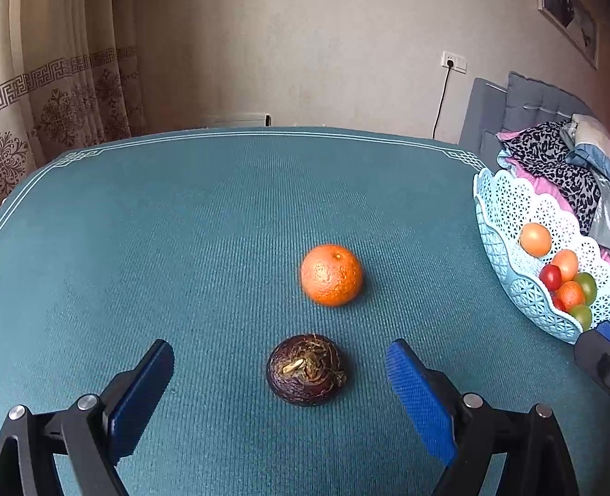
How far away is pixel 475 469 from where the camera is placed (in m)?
0.042

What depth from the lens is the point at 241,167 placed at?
1.005 feet

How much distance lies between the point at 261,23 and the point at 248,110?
1.435 ft

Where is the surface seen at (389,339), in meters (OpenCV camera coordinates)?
(0.055, 0.057, 0.170)

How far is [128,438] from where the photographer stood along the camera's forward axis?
2.21 inches

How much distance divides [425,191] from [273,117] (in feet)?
3.711

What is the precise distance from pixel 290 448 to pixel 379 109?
1.485m

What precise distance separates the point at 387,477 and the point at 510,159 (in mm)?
1586

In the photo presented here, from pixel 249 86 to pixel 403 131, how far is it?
0.836 metres

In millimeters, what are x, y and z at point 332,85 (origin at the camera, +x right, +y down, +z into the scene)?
(144, -772, 1187)

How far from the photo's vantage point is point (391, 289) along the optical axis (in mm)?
199

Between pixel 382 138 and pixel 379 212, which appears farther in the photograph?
pixel 382 138

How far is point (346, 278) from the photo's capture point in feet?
0.547

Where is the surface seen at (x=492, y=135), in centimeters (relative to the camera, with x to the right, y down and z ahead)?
(103.6, -62.3, 122.0)

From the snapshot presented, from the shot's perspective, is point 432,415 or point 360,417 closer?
point 432,415

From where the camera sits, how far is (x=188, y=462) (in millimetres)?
102

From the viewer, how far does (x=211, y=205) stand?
0.249 metres

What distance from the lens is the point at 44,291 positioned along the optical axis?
153 millimetres

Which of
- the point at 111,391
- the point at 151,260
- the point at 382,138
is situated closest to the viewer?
the point at 111,391

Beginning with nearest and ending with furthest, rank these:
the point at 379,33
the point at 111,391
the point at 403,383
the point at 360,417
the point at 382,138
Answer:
1. the point at 111,391
2. the point at 403,383
3. the point at 360,417
4. the point at 382,138
5. the point at 379,33

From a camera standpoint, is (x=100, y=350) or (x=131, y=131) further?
(x=131, y=131)

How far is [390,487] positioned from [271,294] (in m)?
0.142

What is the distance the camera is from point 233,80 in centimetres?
109.2
